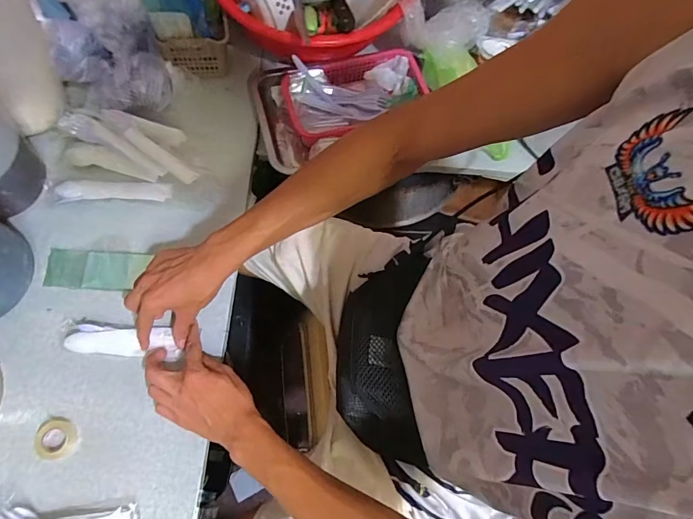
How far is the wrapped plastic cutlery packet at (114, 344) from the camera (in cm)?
53.6
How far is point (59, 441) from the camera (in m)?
0.483
